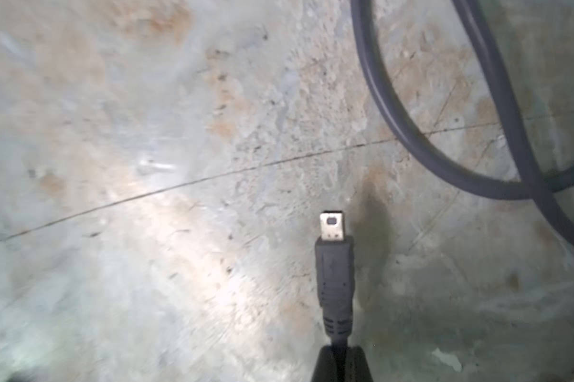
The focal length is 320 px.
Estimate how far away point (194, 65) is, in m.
0.099
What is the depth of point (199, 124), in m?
0.101
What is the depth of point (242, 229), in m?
0.104
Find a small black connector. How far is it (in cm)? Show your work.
Location: (334, 244)
Edges: (331, 211), (339, 345)
Size in pixels = √((339 − 331)² + (345 − 211)²) = 134 px
Actual size ≈ 3.6 cm
Distance = focal length × actual size / size in pixels = 320 × 3.6 / 134 = 8.6 cm
